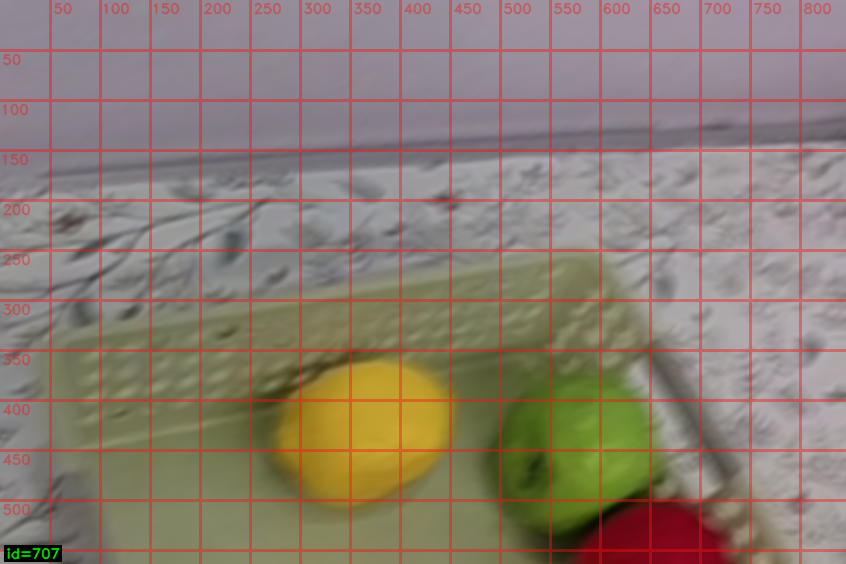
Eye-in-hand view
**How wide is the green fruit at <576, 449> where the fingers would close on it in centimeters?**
8.3 cm

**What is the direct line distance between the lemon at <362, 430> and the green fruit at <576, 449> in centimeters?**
9.9 cm

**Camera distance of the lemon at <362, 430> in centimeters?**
41.2 cm

